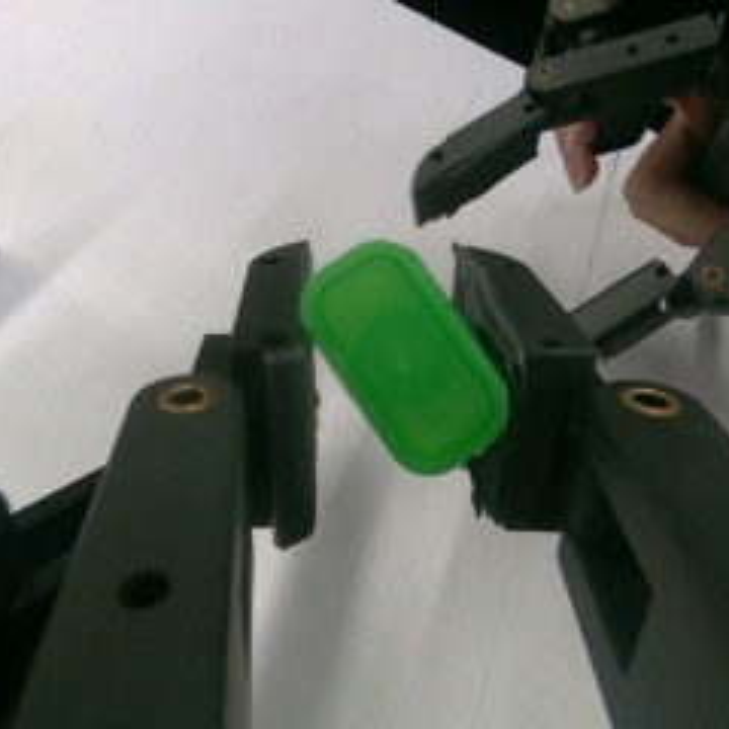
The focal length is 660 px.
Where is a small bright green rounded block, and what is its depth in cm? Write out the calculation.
Position in the image: (393, 338)
Endpoints: (353, 393), (461, 319)
Size in pixels = sqrt((461 - 353)^2 + (393 - 319)^2) = 131 px
Physical size: about 1.7 cm
Distance from the camera = focal length * physical size / size in pixels = 660 * 1.7 / 131 = 8.6 cm
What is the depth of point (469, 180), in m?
0.181
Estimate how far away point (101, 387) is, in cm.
20.2
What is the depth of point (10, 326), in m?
0.205
